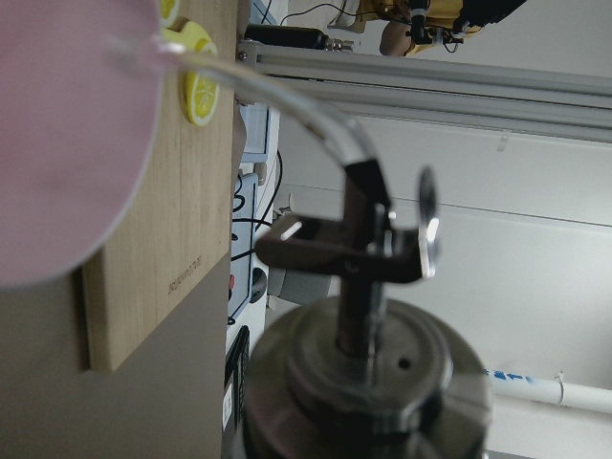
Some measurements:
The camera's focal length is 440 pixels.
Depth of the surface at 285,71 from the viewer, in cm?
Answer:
49.0 centimetres
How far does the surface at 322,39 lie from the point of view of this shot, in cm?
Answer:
58.7 centimetres
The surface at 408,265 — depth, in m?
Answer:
0.148 metres
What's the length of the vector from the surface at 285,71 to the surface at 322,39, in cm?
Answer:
13.2 centimetres
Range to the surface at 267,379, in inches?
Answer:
6.8 inches
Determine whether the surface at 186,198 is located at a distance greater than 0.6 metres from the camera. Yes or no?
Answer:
no
